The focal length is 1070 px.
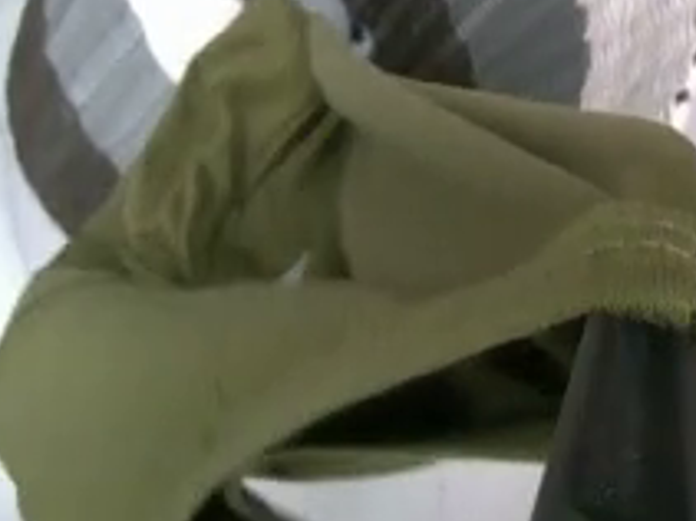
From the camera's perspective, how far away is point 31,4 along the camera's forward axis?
85.7cm

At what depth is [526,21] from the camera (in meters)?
0.803

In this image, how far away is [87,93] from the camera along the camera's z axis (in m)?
0.713

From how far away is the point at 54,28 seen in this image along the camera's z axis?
0.730 meters

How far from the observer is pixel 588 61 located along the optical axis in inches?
28.70

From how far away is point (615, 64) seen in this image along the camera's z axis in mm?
691

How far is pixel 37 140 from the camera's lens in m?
0.835

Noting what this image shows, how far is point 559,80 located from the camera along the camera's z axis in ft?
2.480
